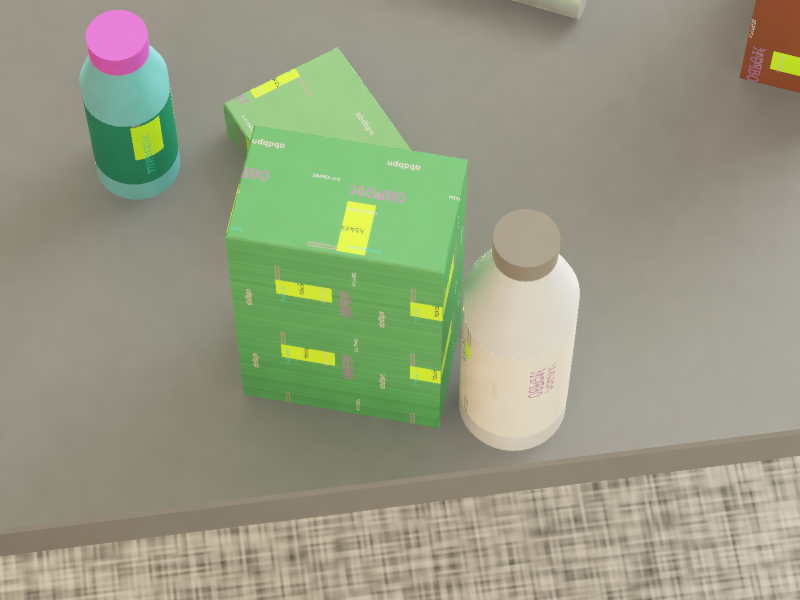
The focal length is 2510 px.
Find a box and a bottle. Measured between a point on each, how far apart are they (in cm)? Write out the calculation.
Box: pixel (347, 274), depth ≈ 113.1 cm
Bottle: pixel (128, 107), depth ≈ 124.1 cm
Gap in the image plane ≈ 13.8 cm
Depth gap = 124.1 − 113.1 = 11.0 cm
Total distance = √(gap in the image plane² + depth gap²) = √(13.8² + 11.0²) = 17.6 cm
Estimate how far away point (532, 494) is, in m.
1.970
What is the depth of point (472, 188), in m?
1.318
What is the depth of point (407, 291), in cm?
113.4
